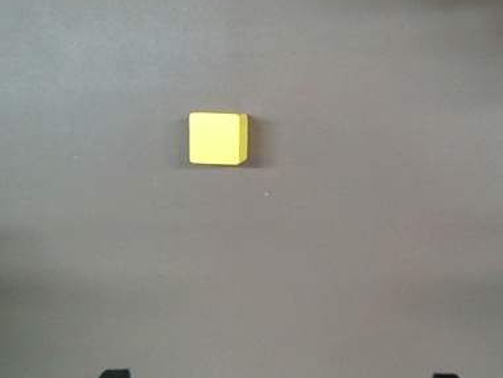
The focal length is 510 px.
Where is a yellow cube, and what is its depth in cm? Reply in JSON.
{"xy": [218, 135], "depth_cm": 49.7}
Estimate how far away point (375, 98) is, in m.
0.534
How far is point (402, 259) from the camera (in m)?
0.563
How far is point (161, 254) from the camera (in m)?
0.573
